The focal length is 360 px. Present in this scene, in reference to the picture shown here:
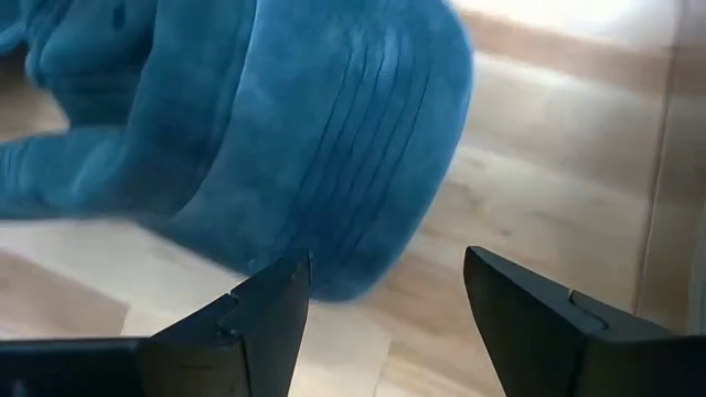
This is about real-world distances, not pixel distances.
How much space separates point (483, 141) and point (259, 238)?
109mm

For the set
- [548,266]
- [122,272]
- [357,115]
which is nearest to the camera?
[357,115]

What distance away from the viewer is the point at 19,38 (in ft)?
0.598

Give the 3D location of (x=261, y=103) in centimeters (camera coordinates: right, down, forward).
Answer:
(-3.1, -3.1, 11.3)

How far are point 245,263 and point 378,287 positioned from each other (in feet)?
0.206

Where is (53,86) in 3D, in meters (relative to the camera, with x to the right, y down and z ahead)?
(-0.133, -0.049, 0.153)

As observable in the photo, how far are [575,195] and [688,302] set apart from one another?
6.0 centimetres

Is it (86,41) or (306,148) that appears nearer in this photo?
(306,148)

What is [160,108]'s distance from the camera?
11.1 centimetres

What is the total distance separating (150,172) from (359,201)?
0.232ft

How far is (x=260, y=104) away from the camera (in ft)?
0.372

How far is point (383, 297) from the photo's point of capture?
6.70 inches

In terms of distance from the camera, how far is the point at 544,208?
0.159 meters

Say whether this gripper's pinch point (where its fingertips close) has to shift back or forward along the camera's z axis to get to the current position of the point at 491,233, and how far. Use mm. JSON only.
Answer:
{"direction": "forward", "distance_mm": 54}

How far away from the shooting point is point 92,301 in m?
0.200

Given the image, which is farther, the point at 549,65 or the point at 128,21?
the point at 549,65

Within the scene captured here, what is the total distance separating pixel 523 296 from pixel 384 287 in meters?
0.100

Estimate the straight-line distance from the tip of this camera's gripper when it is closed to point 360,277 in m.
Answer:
0.028

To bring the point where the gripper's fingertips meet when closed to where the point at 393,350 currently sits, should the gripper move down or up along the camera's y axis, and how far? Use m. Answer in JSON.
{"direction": "down", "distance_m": 0.052}

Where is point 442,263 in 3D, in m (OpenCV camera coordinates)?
(0.038, 0.029, 0.166)

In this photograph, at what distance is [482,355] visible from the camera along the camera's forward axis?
0.160m

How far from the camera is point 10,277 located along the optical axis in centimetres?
21.1

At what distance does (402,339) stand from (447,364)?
0.023 metres

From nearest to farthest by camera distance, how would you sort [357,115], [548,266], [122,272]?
[357,115]
[548,266]
[122,272]

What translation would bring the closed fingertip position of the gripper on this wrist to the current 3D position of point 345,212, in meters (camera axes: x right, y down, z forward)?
(-0.016, -0.015, 0.012)

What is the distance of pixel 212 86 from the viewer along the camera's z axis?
0.367 ft

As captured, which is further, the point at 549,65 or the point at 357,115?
the point at 549,65
